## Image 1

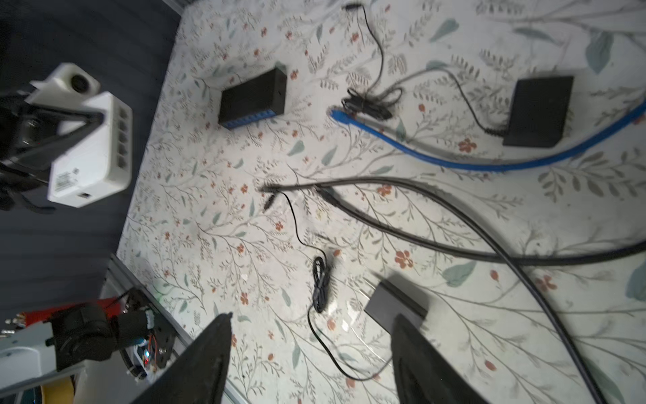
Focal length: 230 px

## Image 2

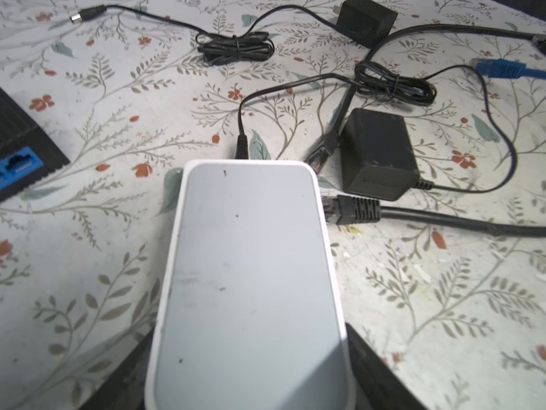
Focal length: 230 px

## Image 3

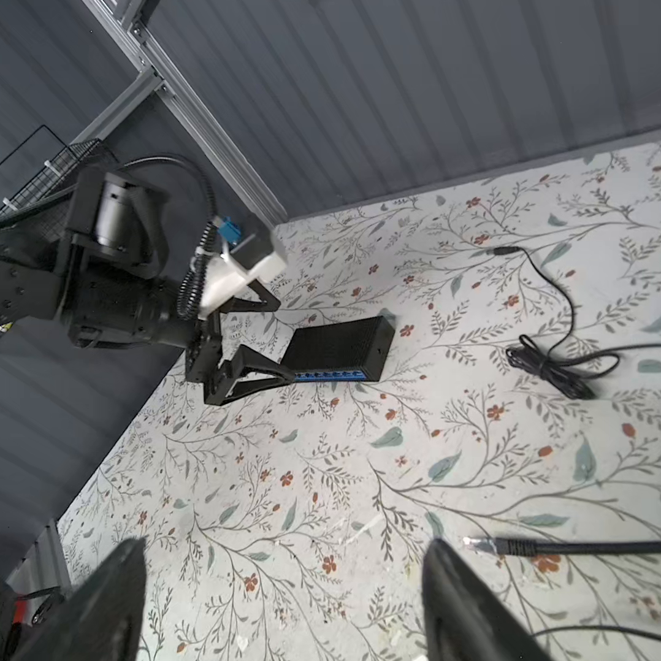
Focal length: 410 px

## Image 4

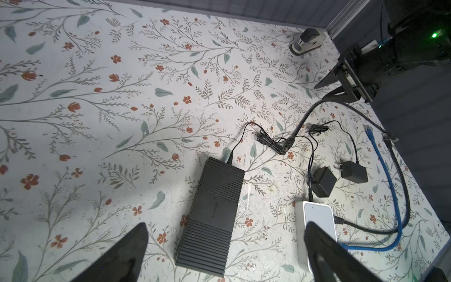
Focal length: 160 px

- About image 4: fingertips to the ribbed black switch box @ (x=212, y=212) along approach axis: 0.101m.
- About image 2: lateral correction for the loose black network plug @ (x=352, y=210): Right: 0.058m.
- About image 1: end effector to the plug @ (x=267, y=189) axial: 0.259m.
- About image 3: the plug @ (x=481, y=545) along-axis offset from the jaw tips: 0.126m.
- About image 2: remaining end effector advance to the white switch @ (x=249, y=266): 0.012m.
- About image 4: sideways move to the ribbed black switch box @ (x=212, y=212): Left: 0.017m.
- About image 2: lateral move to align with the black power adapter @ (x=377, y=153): Right: 0.075m.
